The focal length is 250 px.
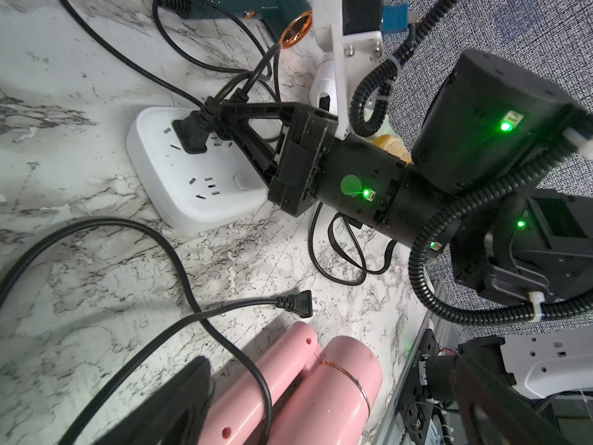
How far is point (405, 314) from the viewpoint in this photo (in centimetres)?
43.9

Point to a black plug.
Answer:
(191, 135)

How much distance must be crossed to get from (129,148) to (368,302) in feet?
1.09

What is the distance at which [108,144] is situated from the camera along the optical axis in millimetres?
208

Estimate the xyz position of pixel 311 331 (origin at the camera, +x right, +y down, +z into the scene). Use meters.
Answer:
(0.016, 0.097, 0.233)

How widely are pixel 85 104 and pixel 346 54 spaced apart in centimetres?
19.3

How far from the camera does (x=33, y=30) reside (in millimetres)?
202

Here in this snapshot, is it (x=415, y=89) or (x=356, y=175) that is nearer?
(x=356, y=175)

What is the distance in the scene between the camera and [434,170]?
0.432ft

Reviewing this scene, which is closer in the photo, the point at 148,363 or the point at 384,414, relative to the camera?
the point at 148,363

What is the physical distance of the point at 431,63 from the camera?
55.9 centimetres

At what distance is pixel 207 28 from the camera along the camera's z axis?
1.067 ft

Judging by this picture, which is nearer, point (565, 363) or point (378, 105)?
point (378, 105)

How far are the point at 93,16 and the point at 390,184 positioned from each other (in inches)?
10.95

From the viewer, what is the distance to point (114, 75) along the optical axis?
229mm

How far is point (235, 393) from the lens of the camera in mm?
182

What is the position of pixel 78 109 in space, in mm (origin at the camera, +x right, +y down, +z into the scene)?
(-155, -76, 202)

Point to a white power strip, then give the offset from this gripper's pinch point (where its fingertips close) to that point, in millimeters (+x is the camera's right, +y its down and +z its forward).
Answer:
(195, 180), offset (-91, -83, 118)

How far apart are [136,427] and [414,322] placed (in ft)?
1.60
